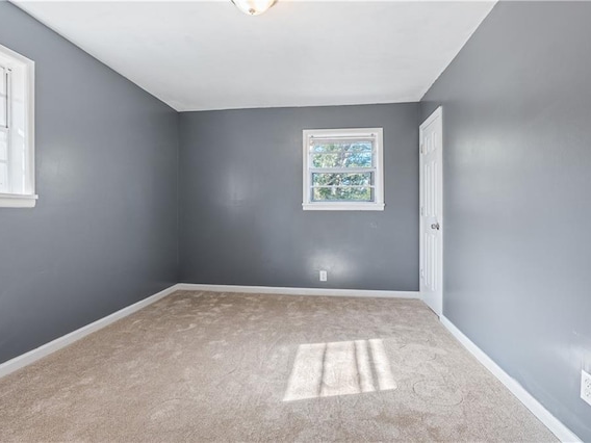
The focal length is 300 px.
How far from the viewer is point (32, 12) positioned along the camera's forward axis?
2039 mm

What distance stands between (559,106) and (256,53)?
213 cm

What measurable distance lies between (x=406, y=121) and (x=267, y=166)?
5.98ft

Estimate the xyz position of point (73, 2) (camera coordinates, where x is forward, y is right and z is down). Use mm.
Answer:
(1946, -1437, -1415)

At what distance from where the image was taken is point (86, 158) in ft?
8.38

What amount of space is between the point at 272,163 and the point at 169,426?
10.0ft

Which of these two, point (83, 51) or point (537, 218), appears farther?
point (83, 51)

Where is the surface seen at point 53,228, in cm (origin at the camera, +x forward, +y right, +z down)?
(226, -182, 5)

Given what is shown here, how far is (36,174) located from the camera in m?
2.13

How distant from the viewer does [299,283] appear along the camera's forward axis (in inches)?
155

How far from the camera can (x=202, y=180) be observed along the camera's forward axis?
4080 millimetres

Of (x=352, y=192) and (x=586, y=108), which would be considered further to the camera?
(x=352, y=192)

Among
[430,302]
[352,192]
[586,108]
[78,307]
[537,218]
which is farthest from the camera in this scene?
[352,192]

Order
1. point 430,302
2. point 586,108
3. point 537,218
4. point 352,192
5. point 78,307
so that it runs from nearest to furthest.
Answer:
point 586,108 → point 537,218 → point 78,307 → point 430,302 → point 352,192

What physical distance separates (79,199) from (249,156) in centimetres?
202

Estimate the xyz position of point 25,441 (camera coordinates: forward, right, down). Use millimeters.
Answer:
(1364, -1226, 999)

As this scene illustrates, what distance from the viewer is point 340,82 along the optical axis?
10.4ft

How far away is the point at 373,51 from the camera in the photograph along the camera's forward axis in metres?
2.53

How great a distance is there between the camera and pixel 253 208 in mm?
4000

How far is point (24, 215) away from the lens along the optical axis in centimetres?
204

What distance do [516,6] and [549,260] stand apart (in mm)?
1441

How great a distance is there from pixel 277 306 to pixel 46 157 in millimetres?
2462

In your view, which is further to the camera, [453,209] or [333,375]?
[453,209]
